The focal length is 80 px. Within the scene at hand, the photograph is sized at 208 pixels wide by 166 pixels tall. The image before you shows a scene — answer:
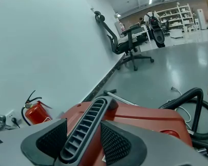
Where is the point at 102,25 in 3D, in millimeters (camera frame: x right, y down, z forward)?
(15, -1159, 1368)

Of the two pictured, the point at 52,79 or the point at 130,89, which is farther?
the point at 130,89

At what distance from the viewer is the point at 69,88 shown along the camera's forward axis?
688mm

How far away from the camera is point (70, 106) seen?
0.69 metres

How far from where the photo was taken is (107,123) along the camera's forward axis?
0.10 m

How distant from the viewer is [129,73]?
128.9 cm

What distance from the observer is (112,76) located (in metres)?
1.38

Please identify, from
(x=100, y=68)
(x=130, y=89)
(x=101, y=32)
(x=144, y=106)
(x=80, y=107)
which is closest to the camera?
(x=80, y=107)

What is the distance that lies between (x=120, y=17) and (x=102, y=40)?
650.8cm

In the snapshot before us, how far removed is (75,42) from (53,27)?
0.29 meters

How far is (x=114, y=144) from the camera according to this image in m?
0.08

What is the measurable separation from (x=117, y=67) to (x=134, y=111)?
4.989 feet

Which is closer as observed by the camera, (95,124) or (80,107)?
(95,124)

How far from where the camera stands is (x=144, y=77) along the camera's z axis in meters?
1.02

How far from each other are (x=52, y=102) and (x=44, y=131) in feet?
2.02

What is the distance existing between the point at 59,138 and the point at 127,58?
163.4cm

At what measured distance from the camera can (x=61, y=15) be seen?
62.5cm

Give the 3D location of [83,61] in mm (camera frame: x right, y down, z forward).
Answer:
(-235, -261, 873)

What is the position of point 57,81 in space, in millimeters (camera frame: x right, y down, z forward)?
(-397, -10, 590)

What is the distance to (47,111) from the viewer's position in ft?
1.60

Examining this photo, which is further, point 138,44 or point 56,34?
point 138,44

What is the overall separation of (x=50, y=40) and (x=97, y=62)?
70.8cm

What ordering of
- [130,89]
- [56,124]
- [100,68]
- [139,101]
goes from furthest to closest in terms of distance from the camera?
[100,68]
[130,89]
[139,101]
[56,124]
